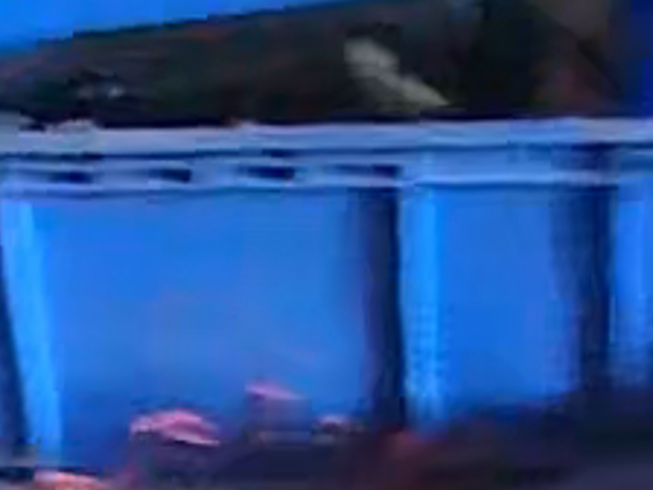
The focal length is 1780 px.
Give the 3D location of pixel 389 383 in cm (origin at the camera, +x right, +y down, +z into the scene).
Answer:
(2.8, 6.3, 81.0)

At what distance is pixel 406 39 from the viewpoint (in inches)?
35.38

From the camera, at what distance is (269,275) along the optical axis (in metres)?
0.798

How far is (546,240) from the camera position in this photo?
789 mm

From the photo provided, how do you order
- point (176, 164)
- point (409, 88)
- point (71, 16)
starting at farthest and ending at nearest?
point (71, 16) > point (409, 88) > point (176, 164)

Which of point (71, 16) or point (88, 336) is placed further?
point (71, 16)

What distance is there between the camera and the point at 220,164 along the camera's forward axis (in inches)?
31.05

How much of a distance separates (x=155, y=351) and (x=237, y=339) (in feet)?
0.134

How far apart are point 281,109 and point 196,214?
0.131m

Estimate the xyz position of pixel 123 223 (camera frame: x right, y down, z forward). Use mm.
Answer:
(-92, -10, 802)

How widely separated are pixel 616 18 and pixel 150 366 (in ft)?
1.266

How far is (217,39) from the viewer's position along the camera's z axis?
91.9cm

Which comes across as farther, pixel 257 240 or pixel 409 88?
pixel 409 88

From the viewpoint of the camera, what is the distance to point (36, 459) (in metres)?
0.844

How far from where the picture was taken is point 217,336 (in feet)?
2.654

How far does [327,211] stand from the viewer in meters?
0.790

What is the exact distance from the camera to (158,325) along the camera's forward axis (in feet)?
2.678

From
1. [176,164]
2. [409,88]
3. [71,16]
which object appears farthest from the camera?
[71,16]

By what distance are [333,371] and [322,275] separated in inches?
1.77

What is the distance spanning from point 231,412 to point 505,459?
0.126 m

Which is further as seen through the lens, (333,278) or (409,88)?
(409,88)

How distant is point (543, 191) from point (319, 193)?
0.322ft

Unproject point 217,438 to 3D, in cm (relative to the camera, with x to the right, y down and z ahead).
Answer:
(-5.0, 8.8, 81.0)
